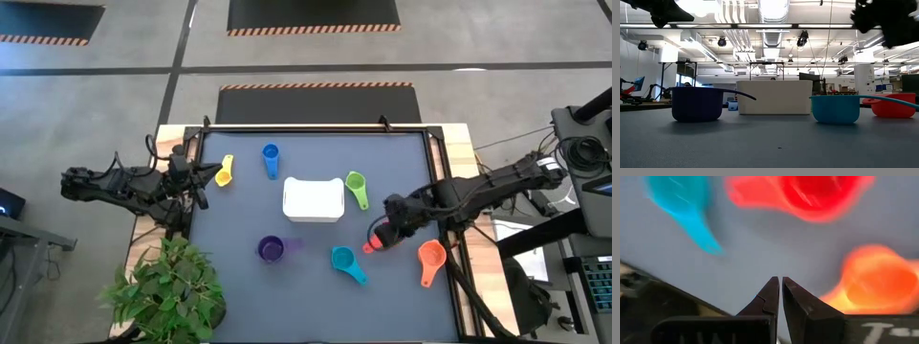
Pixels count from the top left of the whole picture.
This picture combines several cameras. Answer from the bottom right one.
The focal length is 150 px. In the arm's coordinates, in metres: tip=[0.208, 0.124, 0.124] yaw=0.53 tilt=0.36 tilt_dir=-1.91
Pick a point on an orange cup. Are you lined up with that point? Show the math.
Orange cup: at (874, 281)
Spot straight below the gripper: (801, 222)
Offset right in the picture ≈ 0.107 m
Offset up in the picture ≈ -0.057 m
Picture right, in the arm's axes = (cos(yaw), sin(yaw)) = (cos(0.53), sin(0.53)) = (0.863, 0.506)
Picture up, in the arm's axes = (-sin(yaw), cos(yaw)) = (-0.506, 0.863)
Move = offset right · picture right + offset up · picture up = 0.107 · (0.863, 0.506) + (-0.057) · (-0.506, 0.863) = (0.121, 0.005) m
Goal = tip + move = (0.208, 0.124) + (0.121, 0.005) = (0.329, 0.129) m
Distance to move = √(0.121² + 0.005²) = 0.121 m
Lined up (within 0.02 m)? 0.121 ≥ 0.02, so no
